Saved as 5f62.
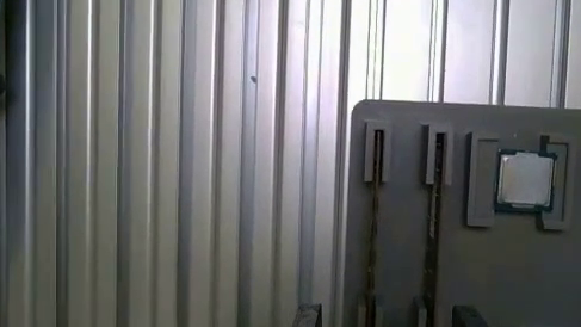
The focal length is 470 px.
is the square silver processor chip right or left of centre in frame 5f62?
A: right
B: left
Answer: A
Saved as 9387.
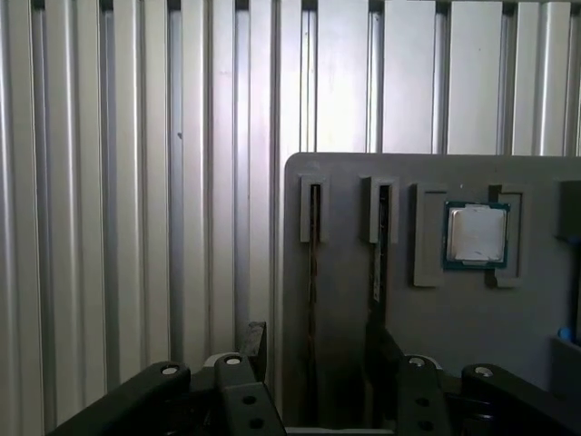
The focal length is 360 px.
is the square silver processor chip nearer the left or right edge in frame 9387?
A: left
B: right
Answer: B
